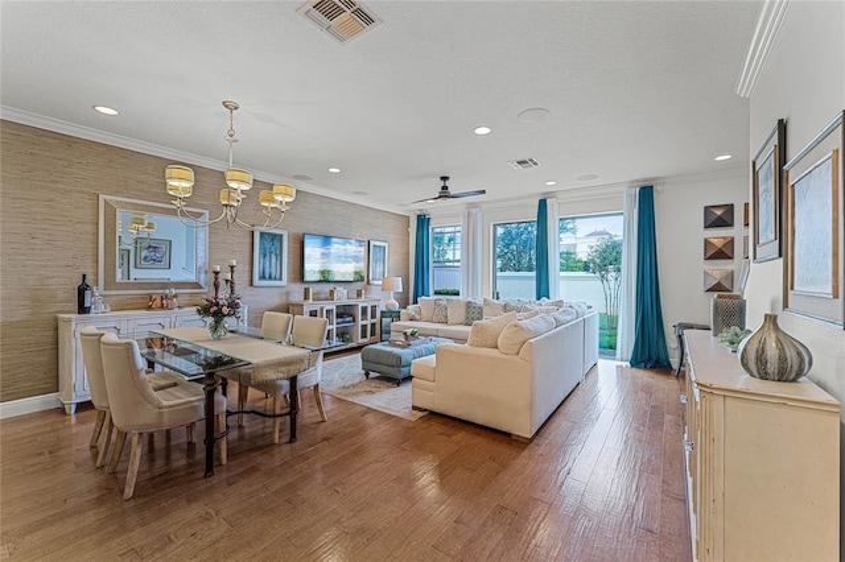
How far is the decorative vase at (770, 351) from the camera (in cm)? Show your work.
Edges: (751, 332), (797, 381)
Physical size ≈ 25.0 cm
Size in the image = √((797 - 751)² + (381 - 332)²) = 67 px
Focal length ≈ 360 px
Distance from the camera = focal length × physical size / size in the image = 360 × 25.0 / 67 = 134.3 cm
